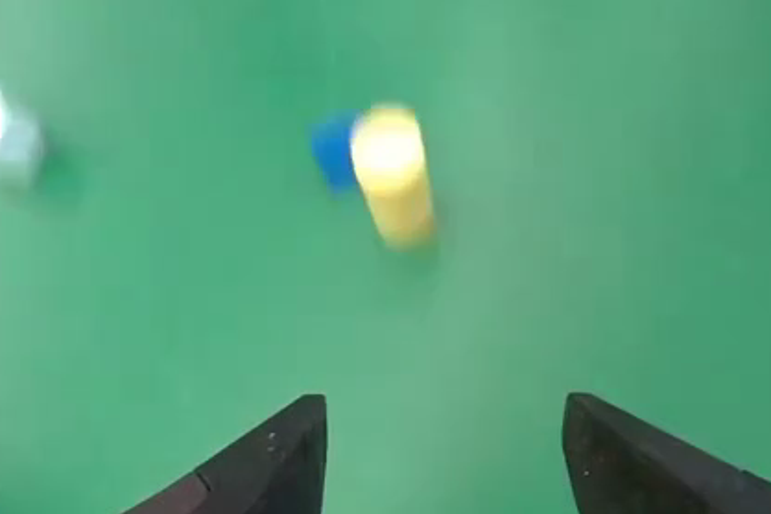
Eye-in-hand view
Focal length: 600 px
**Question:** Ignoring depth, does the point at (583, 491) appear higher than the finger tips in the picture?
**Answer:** no

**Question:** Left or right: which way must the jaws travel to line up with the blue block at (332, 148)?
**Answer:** left

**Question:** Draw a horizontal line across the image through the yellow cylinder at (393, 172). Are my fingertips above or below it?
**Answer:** below

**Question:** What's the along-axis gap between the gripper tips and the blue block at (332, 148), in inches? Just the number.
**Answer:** 8.1

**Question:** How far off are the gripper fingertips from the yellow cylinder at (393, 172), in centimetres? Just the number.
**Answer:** 14.4

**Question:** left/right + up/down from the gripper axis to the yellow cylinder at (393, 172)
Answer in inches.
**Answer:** 0.4 left, 1.3 up

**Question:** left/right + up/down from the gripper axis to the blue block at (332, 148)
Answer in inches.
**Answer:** 1.5 left, 1.5 up

